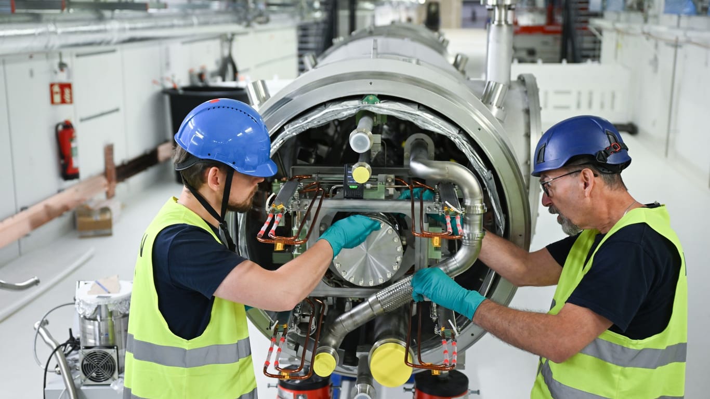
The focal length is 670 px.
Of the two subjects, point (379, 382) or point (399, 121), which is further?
point (399, 121)

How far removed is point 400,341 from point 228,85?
5.14 m

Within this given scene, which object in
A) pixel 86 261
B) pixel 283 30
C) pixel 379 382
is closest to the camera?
pixel 379 382

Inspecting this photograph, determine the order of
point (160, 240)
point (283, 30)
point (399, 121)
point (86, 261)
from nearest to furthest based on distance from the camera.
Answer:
1. point (160, 240)
2. point (399, 121)
3. point (86, 261)
4. point (283, 30)

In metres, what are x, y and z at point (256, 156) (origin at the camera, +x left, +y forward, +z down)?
(0.23, 1.57, -0.10)

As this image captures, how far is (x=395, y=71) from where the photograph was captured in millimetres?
1851

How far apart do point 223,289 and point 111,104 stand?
14.4 feet

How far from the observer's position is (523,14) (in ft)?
38.7

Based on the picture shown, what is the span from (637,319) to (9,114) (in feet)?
12.4

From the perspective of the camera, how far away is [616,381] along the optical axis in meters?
1.57

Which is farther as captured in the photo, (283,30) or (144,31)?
(283,30)

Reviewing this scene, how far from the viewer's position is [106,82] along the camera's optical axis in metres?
5.27

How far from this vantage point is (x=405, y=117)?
5.95 feet

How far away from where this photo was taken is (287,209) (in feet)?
5.63

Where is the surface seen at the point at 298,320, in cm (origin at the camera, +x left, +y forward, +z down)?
(16, 196, 35)

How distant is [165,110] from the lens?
21.2 ft

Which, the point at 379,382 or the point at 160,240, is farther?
the point at 379,382

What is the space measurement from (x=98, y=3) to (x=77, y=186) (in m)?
1.28

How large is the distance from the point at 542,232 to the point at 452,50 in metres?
8.39

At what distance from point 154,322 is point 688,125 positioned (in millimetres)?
5919

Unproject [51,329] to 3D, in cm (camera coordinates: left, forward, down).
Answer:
(145, 323, 62)

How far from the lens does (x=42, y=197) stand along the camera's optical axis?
4441 millimetres

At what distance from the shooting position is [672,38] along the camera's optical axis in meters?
6.52
